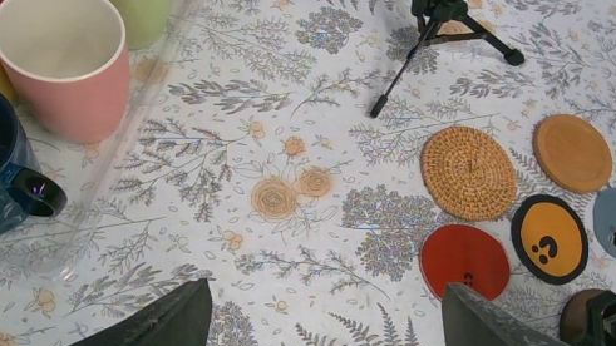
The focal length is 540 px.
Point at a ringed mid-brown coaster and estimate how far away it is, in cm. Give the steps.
Position in the image: (468, 171)
Edges: (444, 129), (492, 218)
Span in pixels = √((492 − 444)² + (218 − 129)²) = 101 px
Actual span ≈ 9.9 cm
Distance from the camera = focal length × actual span ÷ span in pixels = 540 × 9.9 ÷ 101 = 52.9 cm
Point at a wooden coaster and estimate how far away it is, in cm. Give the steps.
Position in the image: (571, 148)
Edges: (542, 122), (604, 184)
Span in pixels = √((604 − 542)² + (184 − 122)²) = 88 px
Actual span ≈ 9.0 cm
Distance from the camera = focal length × actual span ÷ span in pixels = 540 × 9.0 ÷ 88 = 55.2 cm
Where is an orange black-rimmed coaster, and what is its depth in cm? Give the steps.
Position in the image: (550, 238)
Edges: (519, 208), (581, 270)
Span in pixels = √((581 − 519)² + (270 − 208)²) = 88 px
Actual span ≈ 8.3 cm
Distance from the camera = focal length × actual span ÷ span in pixels = 540 × 8.3 ÷ 88 = 50.9 cm
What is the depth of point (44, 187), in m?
0.348
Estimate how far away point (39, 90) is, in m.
0.360
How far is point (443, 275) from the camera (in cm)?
47.6
